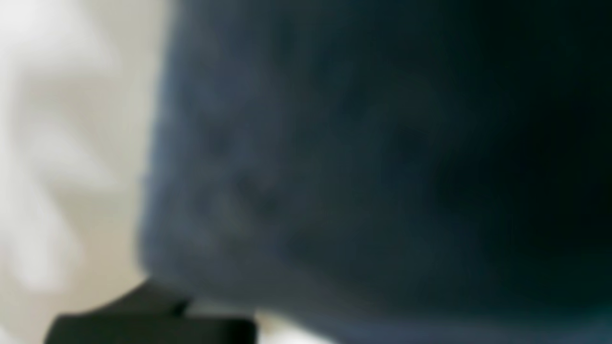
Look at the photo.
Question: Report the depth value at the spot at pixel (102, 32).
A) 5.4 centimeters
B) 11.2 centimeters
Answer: B) 11.2 centimeters

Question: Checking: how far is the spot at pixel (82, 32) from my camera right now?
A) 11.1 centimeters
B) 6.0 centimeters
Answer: A) 11.1 centimeters

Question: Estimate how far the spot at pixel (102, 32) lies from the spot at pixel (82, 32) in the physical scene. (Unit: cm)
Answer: 0.8 centimeters

